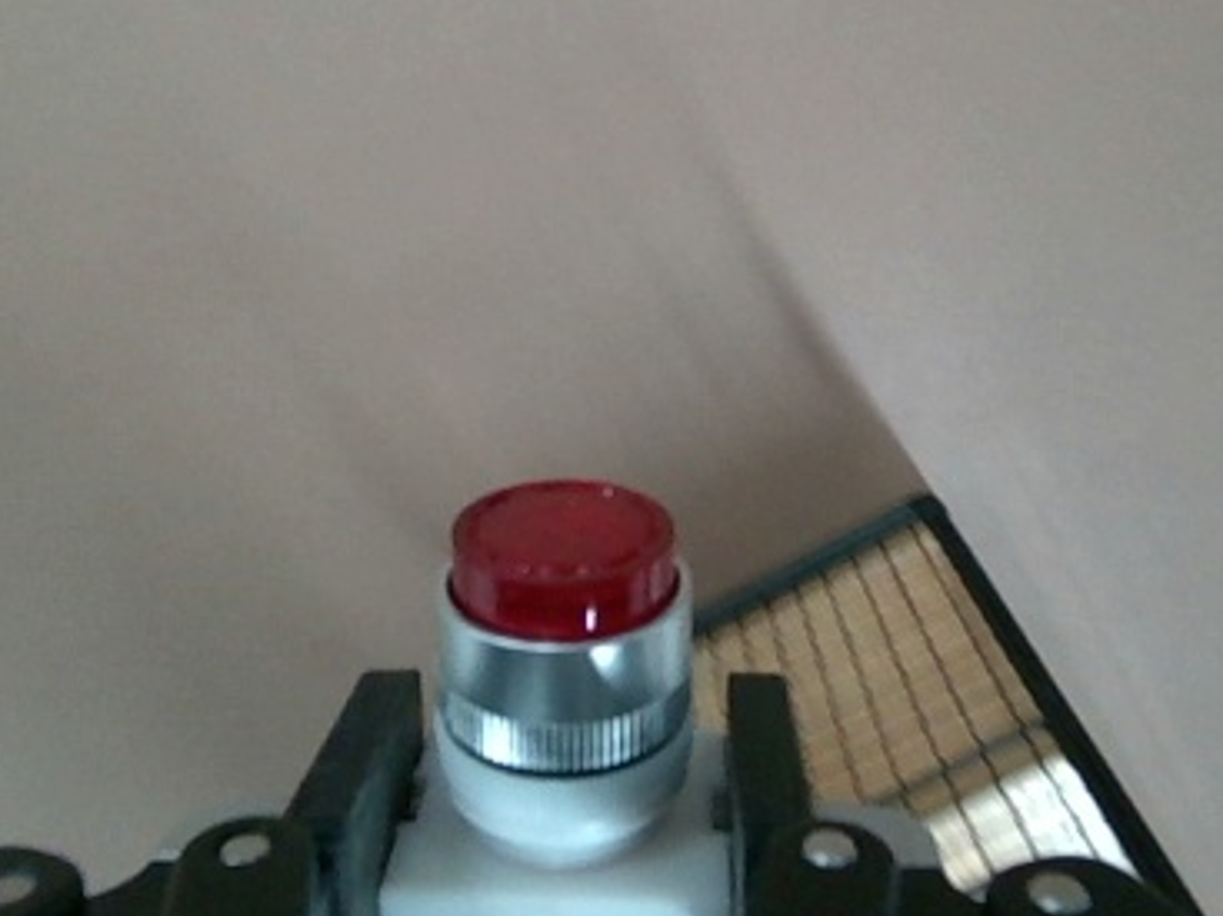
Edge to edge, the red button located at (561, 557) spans 0.023 meters.
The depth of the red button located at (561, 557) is 0.132 meters.
